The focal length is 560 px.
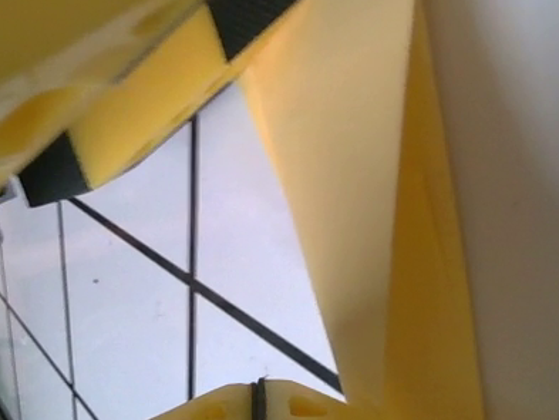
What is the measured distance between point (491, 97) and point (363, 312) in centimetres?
4.6

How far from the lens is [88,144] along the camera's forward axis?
11.3 cm

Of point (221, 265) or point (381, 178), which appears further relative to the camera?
point (221, 265)

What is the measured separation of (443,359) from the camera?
9.7 cm

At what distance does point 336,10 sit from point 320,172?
0.030 m

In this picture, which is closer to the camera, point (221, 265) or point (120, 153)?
point (120, 153)

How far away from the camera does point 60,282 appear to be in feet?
0.810

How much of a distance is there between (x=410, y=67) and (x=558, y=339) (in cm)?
4.7

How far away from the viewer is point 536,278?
84 millimetres

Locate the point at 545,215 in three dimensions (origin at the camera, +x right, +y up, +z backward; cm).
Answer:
(3.8, -0.1, -8.2)

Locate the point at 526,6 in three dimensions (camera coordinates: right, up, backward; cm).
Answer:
(3.4, 2.8, -7.8)

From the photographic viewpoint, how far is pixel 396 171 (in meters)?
0.096

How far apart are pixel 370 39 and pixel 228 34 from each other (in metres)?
0.026

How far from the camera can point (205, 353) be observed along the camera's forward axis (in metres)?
0.161

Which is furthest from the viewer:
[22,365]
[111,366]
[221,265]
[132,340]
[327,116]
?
[22,365]

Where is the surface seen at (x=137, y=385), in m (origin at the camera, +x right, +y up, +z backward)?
(-0.052, -0.064, -0.202)

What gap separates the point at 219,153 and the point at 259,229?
0.022m

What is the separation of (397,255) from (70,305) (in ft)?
0.606

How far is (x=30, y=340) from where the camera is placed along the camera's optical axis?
305mm

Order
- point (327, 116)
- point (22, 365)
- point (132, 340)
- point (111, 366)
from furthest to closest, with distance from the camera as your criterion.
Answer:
point (22, 365) → point (111, 366) → point (132, 340) → point (327, 116)

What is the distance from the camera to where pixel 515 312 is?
8.8 cm

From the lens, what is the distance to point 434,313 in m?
0.096

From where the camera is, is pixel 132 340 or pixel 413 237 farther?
pixel 132 340
